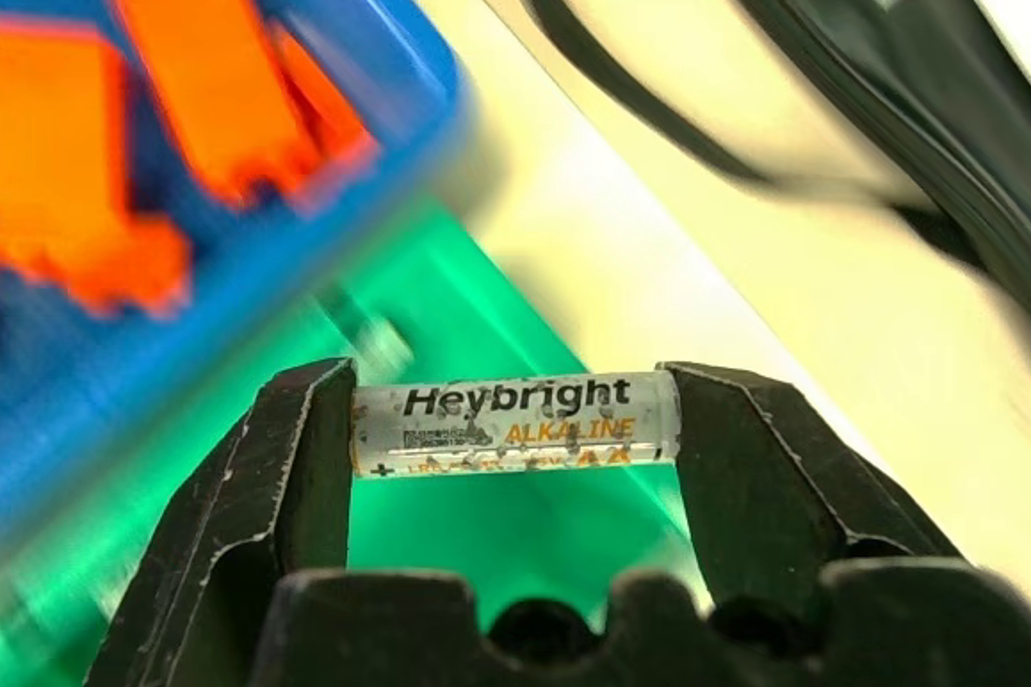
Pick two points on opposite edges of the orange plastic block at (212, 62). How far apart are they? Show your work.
Actual span ≈ 3.2 cm
Endpoints: (153, 88), (267, 39)
Span in the image = √((267 - 153)² + (88 - 39)²) = 124 px
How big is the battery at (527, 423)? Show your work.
Actual span ≈ 4.7 cm
Endpoints: (353, 433), (679, 416)
Span in the image = √((679 - 353)² + (433 - 416)²) = 326 px
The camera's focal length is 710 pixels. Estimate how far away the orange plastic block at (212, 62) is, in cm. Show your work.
Distance from the camera = focal length × actual span / span in the image = 710 × 3.2 / 124 = 18.3 cm
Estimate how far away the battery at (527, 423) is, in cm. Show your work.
Distance from the camera = focal length × actual span / span in the image = 710 × 4.7 / 326 = 10.2 cm
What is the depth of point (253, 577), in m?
0.061
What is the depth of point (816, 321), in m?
0.259
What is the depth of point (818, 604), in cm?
6.1
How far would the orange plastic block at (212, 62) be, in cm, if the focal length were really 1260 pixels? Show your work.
Distance from the camera = focal length × actual span / span in the image = 1260 × 3.2 / 124 = 32.5 cm
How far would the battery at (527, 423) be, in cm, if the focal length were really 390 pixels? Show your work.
Distance from the camera = focal length × actual span / span in the image = 390 × 4.7 / 326 = 5.6 cm
